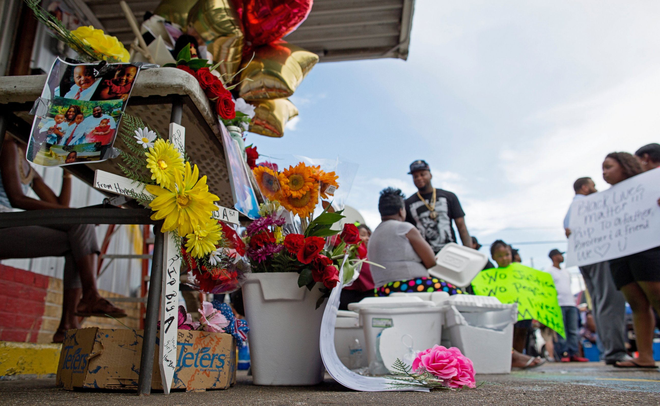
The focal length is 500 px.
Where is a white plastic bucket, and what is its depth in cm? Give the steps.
Pixel: (282, 330)
Edges: (272, 273), (293, 384)
Size in the image = √((293 - 272)² + (384 - 273)²) = 113 px
Physical size ≈ 34.4 cm
Distance = focal length × physical size / size in the image = 500 × 34.4 / 113 = 152.2 cm
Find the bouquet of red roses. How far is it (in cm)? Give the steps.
Pixel: (301, 249)
Edges: (246, 243), (353, 253)
Size in the image = √((353 - 246)² + (253 - 243)²) = 107 px
Physical size ≈ 33.6 cm
Distance = focal length × physical size / size in the image = 500 × 33.6 / 107 = 157.0 cm
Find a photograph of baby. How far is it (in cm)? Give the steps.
Pixel: (80, 112)
Edges: (40, 164), (118, 63)
Size in the image = √((118 - 40)² + (164 - 63)²) = 128 px
Physical size ≈ 31.2 cm
Distance = focal length × physical size / size in the image = 500 × 31.2 / 128 = 121.9 cm
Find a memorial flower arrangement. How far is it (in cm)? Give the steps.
Pixel: (183, 206)
Edges: (124, 117), (235, 288)
Size in the image = √((235 - 124)² + (288 - 117)²) = 204 px
Physical size ≈ 49.7 cm
Distance = focal length × physical size / size in the image = 500 × 49.7 / 204 = 121.8 cm
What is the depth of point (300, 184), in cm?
156.5
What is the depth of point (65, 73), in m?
1.277
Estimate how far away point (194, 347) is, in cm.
130.3
